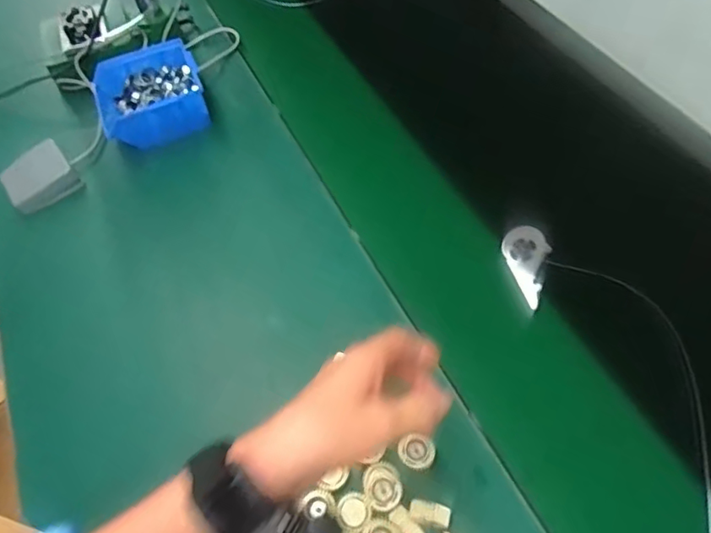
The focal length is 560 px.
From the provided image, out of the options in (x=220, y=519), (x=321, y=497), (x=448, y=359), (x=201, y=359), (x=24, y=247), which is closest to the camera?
(x=220, y=519)

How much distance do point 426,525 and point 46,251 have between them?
48.1 cm

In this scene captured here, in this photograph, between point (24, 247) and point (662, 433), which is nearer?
point (662, 433)

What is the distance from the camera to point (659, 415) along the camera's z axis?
1.608 feet

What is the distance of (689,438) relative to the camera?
0.473 metres

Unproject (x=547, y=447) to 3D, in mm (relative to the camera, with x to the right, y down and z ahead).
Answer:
(171, 160, 503)

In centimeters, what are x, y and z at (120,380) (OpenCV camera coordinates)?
(-30.1, 14.5, 72.6)

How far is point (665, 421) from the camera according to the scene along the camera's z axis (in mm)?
485

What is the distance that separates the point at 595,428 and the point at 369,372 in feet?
0.944

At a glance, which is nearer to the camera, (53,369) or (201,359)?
(53,369)

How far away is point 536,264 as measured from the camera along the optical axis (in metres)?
0.553

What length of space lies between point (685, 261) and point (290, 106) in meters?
0.609

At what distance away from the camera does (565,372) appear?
527 mm

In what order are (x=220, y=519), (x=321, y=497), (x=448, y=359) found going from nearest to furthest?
(x=220, y=519)
(x=321, y=497)
(x=448, y=359)

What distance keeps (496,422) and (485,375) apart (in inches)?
1.69

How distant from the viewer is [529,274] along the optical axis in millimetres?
549

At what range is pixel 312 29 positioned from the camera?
87.6 cm

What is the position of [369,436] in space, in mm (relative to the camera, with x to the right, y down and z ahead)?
(7, 89, 298)

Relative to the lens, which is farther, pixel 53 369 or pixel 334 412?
pixel 53 369

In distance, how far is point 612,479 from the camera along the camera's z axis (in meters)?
0.478

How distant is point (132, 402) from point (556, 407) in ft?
1.743

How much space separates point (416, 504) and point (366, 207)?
23.93 inches

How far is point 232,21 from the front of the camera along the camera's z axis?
0.807 m
